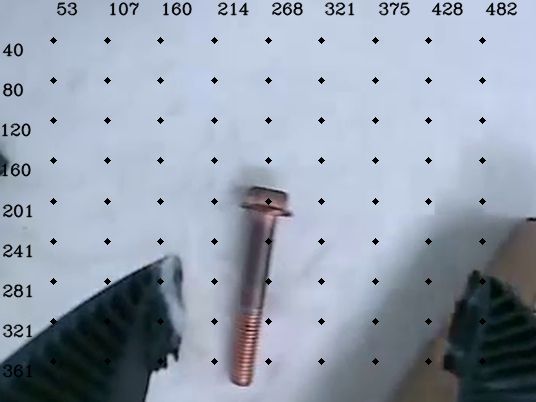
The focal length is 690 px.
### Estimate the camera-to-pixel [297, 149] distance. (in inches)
10 inches.

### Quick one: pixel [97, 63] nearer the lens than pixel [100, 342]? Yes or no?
No.

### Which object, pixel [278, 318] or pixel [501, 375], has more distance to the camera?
Pixel [278, 318].

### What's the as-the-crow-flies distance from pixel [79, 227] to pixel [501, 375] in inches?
7 inches.

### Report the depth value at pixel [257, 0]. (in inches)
10 inches.

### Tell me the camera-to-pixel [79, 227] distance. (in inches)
10 inches.

